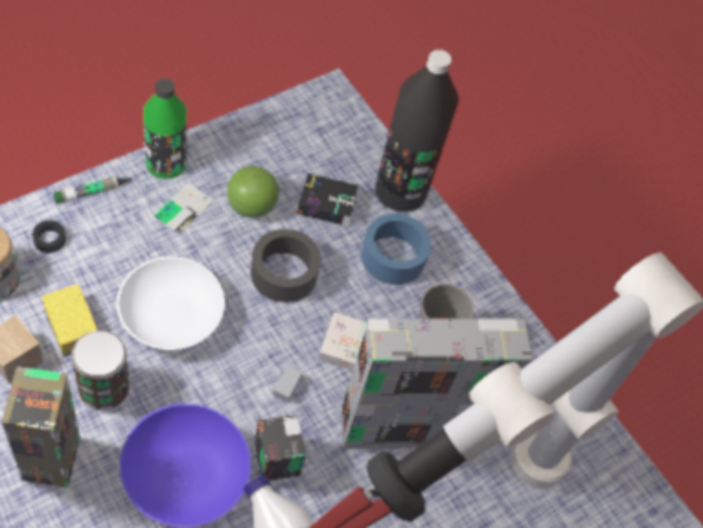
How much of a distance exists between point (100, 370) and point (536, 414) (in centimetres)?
60.3

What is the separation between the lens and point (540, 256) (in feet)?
8.87

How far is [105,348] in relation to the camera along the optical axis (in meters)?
1.41

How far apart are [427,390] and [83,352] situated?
0.46 m

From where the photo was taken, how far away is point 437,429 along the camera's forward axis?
1.46 meters

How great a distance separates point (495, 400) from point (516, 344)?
0.716 ft

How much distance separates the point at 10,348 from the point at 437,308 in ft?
2.06

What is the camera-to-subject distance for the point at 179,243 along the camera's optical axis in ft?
5.40

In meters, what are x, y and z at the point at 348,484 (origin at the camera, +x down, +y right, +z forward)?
(0.307, -0.004, 1.472)

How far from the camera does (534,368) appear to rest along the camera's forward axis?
1110mm

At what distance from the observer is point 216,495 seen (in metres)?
1.43

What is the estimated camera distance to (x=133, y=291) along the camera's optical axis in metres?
1.57

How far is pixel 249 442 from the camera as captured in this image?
148.5 centimetres

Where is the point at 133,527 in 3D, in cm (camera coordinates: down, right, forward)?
(35.3, -29.2, 139.6)

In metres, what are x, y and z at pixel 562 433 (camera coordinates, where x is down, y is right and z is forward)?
(0.219, 0.270, 1.394)

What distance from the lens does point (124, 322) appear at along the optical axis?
1512 millimetres
